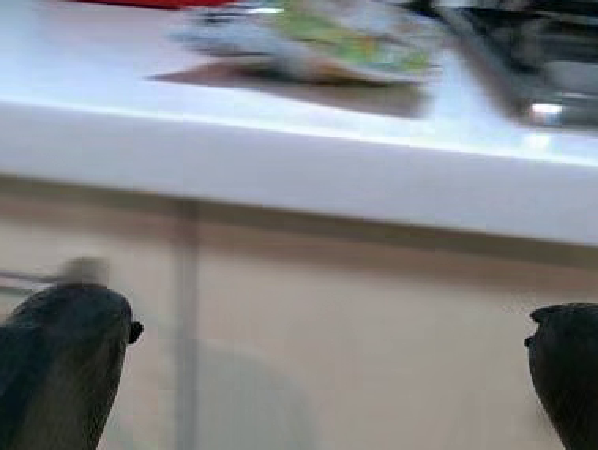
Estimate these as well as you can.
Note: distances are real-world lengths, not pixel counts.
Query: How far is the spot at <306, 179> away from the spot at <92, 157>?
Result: 9.6cm
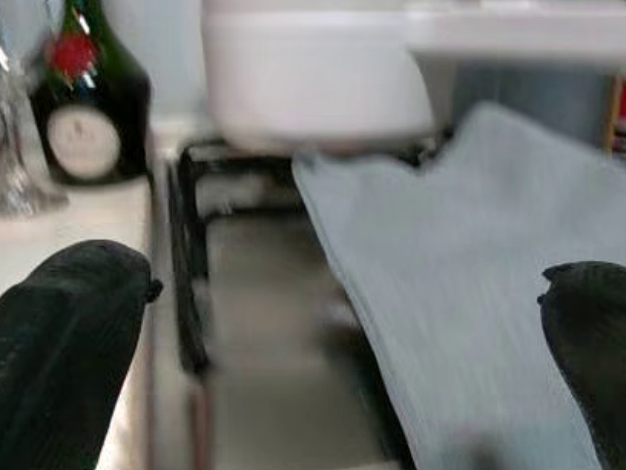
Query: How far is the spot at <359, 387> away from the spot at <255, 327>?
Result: 5.4cm
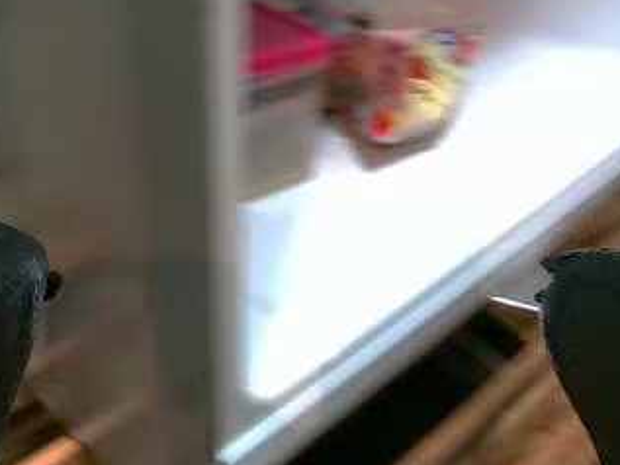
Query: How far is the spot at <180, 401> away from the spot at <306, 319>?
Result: 7.9cm
